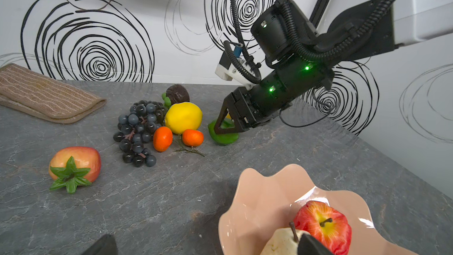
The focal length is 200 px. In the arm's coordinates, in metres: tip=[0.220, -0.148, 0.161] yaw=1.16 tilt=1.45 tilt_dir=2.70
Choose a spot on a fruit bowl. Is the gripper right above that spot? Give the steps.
Fruit bowl: at (257, 201)
Spot straight below the gripper: below the picture
Offset right in the picture ≈ 0.110 m
Offset up in the picture ≈ 0.136 m
Picture right, in the arm's axes = (cos(yaw), sin(yaw)) = (cos(1.16), sin(1.16)) = (0.399, 0.917)
Picture up, in the arm's axes = (-sin(yaw), cos(yaw)) = (-0.917, 0.399)
Move = offset right × picture right + offset up × picture up = 0.110 × (0.399, 0.917) + 0.136 × (-0.917, 0.399) = (-0.081, 0.155) m
New position = tip + move = (0.220, -0.148) + (-0.081, 0.155) = (0.139, 0.007) m
Length of the move = √((-0.081)² + 0.155²) = 0.175 m
Lined up (within 0.02 m)? 0.175 ≥ 0.02, so no
